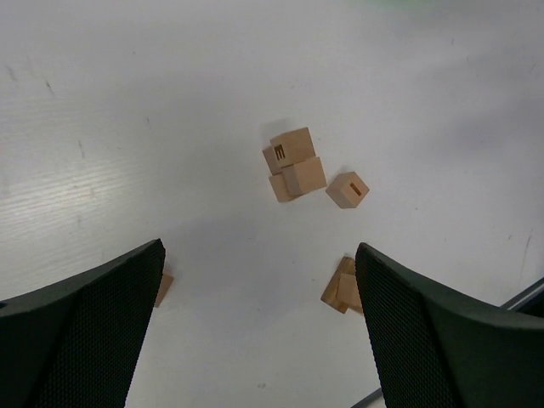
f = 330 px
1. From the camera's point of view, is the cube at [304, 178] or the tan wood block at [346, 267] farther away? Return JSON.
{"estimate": "tan wood block"}
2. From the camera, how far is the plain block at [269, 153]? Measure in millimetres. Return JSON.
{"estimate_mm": 353}
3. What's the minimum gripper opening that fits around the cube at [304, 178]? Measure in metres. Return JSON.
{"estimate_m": 0.037}
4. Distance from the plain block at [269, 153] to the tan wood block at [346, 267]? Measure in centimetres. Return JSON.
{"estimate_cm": 15.8}
